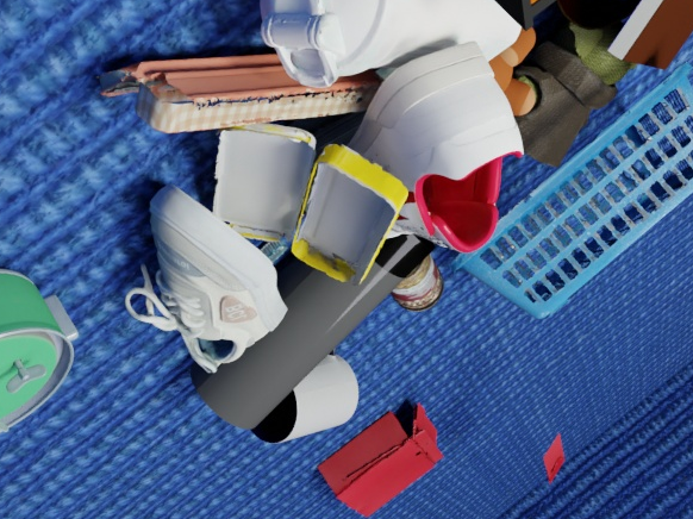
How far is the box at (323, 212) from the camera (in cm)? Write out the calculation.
Edges: (219, 143), (393, 228)
Physical size across the line of sight ≈ 13.5 cm
Size in the image = √((393 - 219)² + (228 - 143)²) = 194 px
Focal length ≈ 1090 px
Depth = focal length × physical size / size in the image = 1090 × 13.5 / 194 = 75.9 cm
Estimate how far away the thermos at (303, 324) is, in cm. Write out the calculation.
Edges: (227, 422), (412, 237)
Physical size across the line of sight ≈ 23.2 cm
Size in the image = √((412 - 227)² + (422 - 237)²) = 262 px
Depth = focal length × physical size / size in the image = 1090 × 23.2 / 262 = 96.5 cm
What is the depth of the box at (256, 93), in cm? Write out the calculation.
Edges: (102, 95), (375, 77)
Physical size across the line of sight ≈ 17.1 cm
Size in the image = √((375 - 102)² + (95 - 77)²) = 274 px
Depth = focal length × physical size / size in the image = 1090 × 17.1 / 274 = 68.0 cm
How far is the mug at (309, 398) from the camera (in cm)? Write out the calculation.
Edges: (263, 441), (345, 360)
Physical size across the line of sight ≈ 11.8 cm
Size in the image = √((345 - 263)² + (441 - 360)²) = 115 px
Depth = focal length × physical size / size in the image = 1090 × 11.8 / 115 = 111.8 cm
